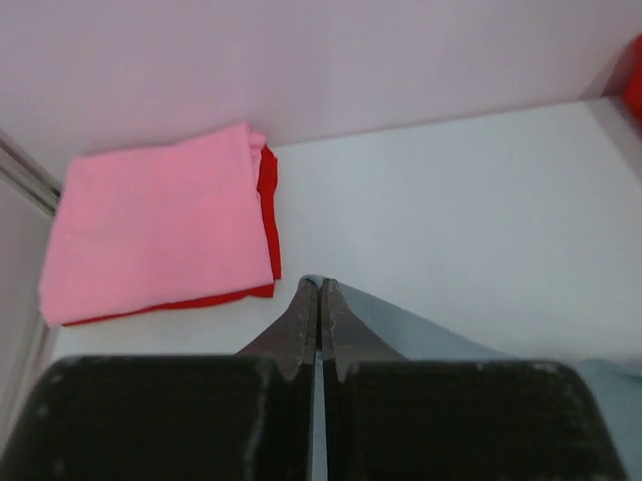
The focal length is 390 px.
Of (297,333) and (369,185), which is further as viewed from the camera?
(369,185)

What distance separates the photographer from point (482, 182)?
44.5cm

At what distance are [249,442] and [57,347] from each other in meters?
0.466

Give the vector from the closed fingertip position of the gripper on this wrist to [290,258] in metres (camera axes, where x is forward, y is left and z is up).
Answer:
(0.273, 0.035, 0.002)

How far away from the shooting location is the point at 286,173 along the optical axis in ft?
1.589

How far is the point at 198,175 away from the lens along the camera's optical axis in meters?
0.437

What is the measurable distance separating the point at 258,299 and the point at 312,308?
0.298 meters

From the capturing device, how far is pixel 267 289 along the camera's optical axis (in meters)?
0.394

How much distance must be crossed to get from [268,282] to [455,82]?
1.034 feet

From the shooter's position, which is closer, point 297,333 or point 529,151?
point 297,333

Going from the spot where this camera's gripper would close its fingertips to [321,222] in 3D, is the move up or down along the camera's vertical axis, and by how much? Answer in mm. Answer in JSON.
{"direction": "up", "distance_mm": 41}

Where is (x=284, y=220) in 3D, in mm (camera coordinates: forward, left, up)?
(449, 46, 26)

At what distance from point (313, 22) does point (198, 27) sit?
0.110m

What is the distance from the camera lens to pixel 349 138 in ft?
1.647

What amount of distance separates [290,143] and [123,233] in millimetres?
227

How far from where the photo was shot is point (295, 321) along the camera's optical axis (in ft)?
0.336

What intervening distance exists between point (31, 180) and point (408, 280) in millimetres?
481

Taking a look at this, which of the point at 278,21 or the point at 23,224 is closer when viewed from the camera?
the point at 278,21

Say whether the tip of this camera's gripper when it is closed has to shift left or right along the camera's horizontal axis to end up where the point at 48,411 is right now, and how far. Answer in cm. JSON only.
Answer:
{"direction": "left", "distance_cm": 2.1}

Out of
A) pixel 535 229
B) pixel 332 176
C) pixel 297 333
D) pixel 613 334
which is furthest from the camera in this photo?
pixel 332 176

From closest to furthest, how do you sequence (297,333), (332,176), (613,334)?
(297,333), (613,334), (332,176)

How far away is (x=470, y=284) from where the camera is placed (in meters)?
0.384

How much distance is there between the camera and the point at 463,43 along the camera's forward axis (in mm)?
413

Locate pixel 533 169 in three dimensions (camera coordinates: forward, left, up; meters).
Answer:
(0.447, -0.240, 0.085)

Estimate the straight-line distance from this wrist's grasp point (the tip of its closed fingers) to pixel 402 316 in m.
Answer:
0.243

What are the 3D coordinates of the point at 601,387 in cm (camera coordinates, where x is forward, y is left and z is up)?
(32.1, -22.9, -11.9)

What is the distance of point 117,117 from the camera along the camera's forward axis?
444mm
